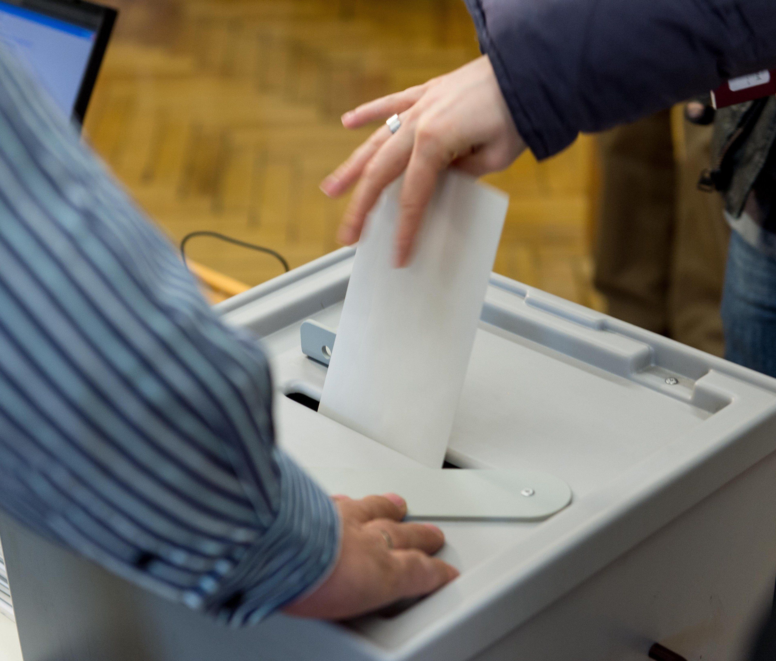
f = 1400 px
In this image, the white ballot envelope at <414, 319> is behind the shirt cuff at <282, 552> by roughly 26 centimetres.
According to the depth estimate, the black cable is 175 centimetres from the camera.
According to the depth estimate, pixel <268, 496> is 83 centimetres from the camera.
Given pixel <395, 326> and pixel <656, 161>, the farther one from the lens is pixel <656, 161>.
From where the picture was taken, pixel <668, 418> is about 114 centimetres away.
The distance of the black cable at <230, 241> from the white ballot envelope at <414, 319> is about 69 centimetres.
